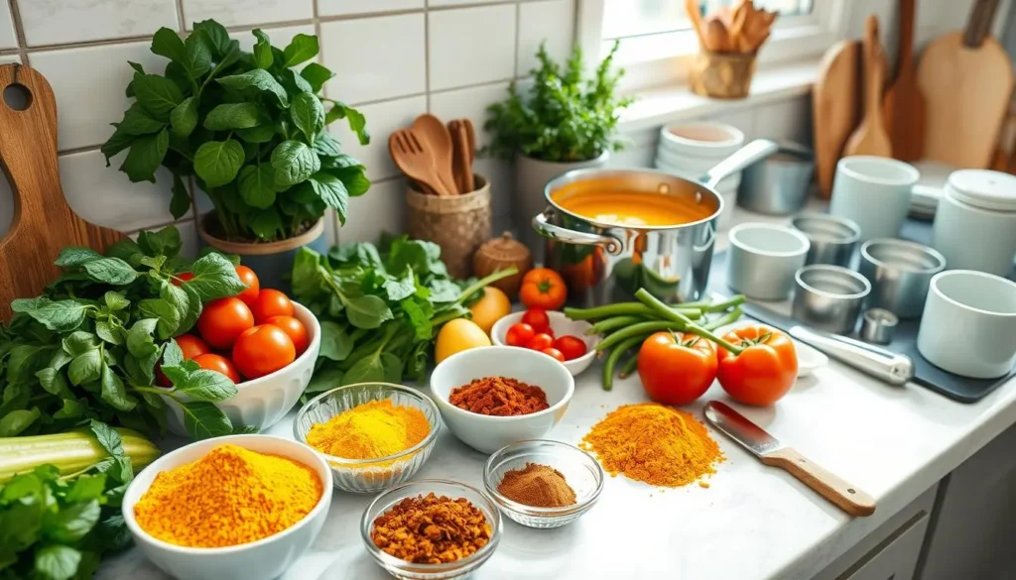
Prompt: How wide is the white bowl of tomatoes at pixel (253, 354), so I know how far to open the claw (inches)?
Response: 6.2

Prompt: width of the leafy green vegetable at pixel (242, 133) (inches)?
Response: 11.8

Prompt: How wide must the gripper open to fit around the knife with wooden handle at pixel (789, 460) (inches)?
Response: 0.8

Prompt: Would the glass bowl of turmeric powder at pixel (370, 433) go between two walls 10 in apart?
Response: Yes.

Prompt: How long is the white bowl at pixel (266, 387) in actual size (inches)?
Response: 5.8

